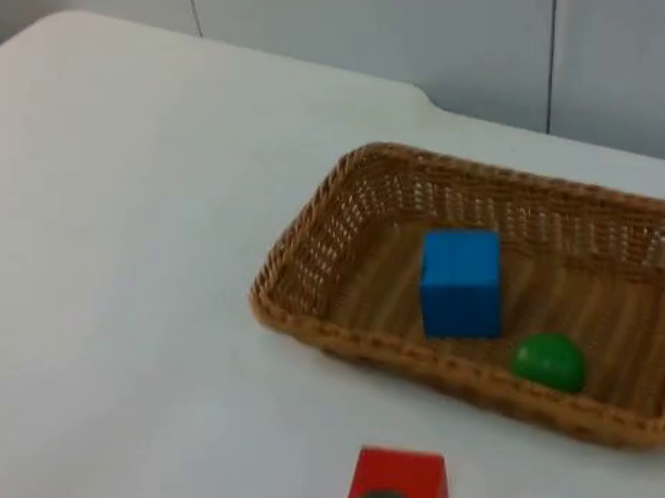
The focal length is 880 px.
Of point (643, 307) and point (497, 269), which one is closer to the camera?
point (497, 269)

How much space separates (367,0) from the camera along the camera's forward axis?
0.838 m

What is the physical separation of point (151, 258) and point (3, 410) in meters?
0.168

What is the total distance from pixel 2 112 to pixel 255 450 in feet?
1.753

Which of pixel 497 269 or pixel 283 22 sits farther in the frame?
pixel 283 22

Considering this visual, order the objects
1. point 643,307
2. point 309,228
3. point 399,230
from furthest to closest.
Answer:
point 399,230
point 309,228
point 643,307

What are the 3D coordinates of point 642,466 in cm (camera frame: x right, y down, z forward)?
(18.2, 12.8, 50.9)

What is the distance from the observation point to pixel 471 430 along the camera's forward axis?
54.5 centimetres

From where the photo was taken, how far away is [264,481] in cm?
53.8

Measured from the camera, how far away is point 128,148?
0.846 m

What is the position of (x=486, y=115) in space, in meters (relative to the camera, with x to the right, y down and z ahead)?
(0.146, -0.127, 0.847)

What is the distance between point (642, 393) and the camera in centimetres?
53.5

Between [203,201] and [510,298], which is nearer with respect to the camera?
[510,298]

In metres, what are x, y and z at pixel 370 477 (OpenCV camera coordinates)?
(0.020, 0.122, 0.466)

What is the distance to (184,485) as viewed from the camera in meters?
0.544

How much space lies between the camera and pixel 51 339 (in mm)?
661

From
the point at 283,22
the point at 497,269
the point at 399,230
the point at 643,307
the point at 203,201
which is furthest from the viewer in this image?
the point at 283,22

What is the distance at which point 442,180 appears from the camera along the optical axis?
0.655 m

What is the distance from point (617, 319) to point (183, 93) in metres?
0.512

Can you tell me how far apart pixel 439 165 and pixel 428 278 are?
0.126 m

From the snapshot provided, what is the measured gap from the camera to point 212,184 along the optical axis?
30.88 inches

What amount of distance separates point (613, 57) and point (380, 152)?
22.3cm

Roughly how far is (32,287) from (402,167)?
305 millimetres
